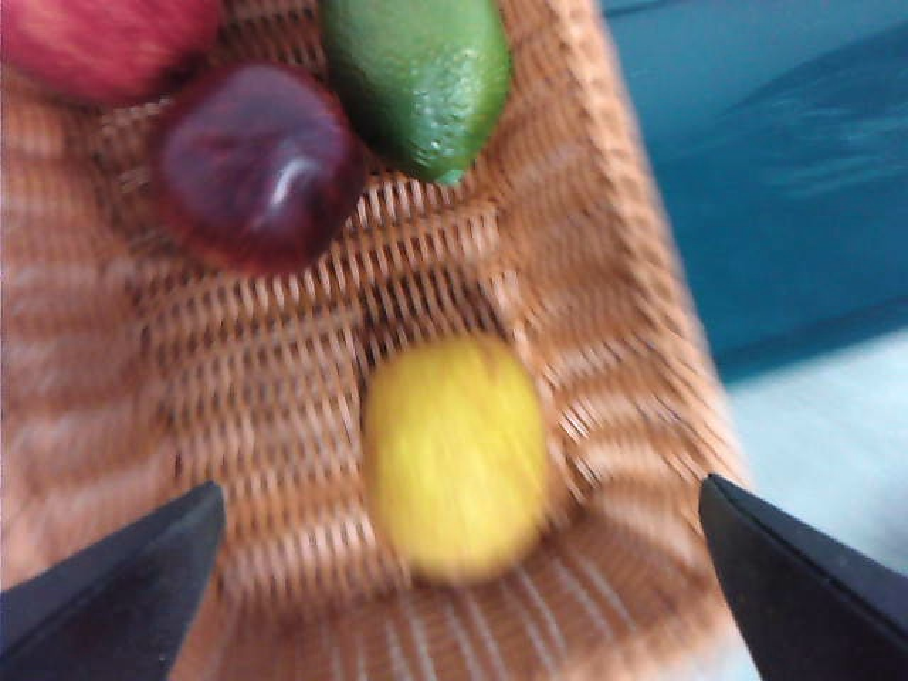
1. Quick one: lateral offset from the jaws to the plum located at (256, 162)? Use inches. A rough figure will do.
Roughly 2 in to the left.
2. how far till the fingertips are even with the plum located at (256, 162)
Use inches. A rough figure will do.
Around 3 in to go.
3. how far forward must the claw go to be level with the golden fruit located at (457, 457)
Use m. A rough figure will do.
0.05 m or so.
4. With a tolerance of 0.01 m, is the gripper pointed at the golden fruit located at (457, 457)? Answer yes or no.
no
